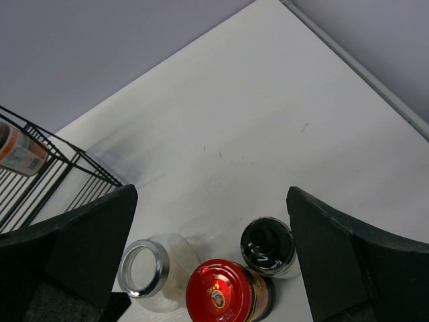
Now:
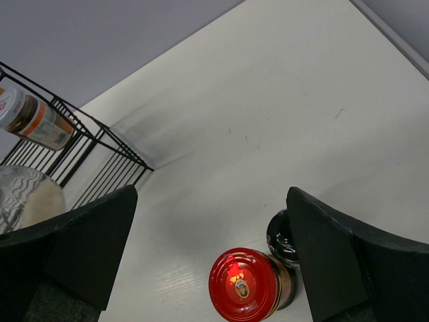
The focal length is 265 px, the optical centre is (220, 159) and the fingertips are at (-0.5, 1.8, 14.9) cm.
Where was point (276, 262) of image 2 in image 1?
[251, 272]
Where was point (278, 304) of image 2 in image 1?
[254, 314]
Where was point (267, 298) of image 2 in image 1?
[241, 307]
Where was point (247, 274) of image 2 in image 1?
[222, 284]
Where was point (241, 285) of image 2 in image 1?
[217, 296]
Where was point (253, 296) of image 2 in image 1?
[228, 306]
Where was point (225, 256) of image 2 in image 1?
[201, 268]
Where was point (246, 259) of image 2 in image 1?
[221, 270]
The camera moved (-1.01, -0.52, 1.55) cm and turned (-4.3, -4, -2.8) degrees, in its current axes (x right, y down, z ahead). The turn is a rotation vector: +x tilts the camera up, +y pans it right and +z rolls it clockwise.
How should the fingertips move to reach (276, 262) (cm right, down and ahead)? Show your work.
Match in image 1: (251, 272)
Lens distortion: small
Corrected for the turn = (251, 272) rotated by (4.3, 4, 2.8) degrees = (264, 252)
Parallax in x = 264 - 276 = -12 px
Pixels from centre = 264 - 220 = 44 px
Depth = (focal length * move right - pixels from centre * move ahead) / parallax = (265 * (-1.01) - 44 * 1.55) / (-12) = (-267.65 - 68.2) / (-12) = -335.85 / (-12) = 28.0 cm
Right of the camera = (x - centre x) * depth / focal length = (276 - 220) * 28.0 / 265 = 5.9 cm
Down from the camera = (y - centre y) * depth / focal length = (262 - 159) * 28.0 / 265 = 10.9 cm
From the fingertips = (right, down, depth) - fingertips = (5.9, 10.9, 28.0) - (-0.5, 1.8, 14.9) = (6.4, 9.1, 13.1) cm
Is that point where the fingertips would close? no
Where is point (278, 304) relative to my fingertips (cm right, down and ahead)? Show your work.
Match in image 1: (254, 314)
Lens distortion: small
Corrected for the turn = (254, 314) rotated by (4.3, 4, 2.8) degrees = (264, 292)
Parallax in x = 264 - 278 = -14 px
Pixels from centre = 264 - 220 = 44 px
Depth = (focal length * move right - pixels from centre * move ahead) / parallax = (265 * (-1.01) - 44 * 1.55) / (-14) = (-267.65 - 68.2) / (-14) = -335.85 / (-14) = 24.0 cm
Right of the camera ≈ 5.3 cm
Down from the camera ≈ 13.3 cm
From the fingertips = (right, down, depth) - fingertips = (5.3, 13.3, 24.0) - (-0.5, 1.8, 14.9) = (5.8, 11.5, 9.1) cm
Is that point where the fingertips would close? no
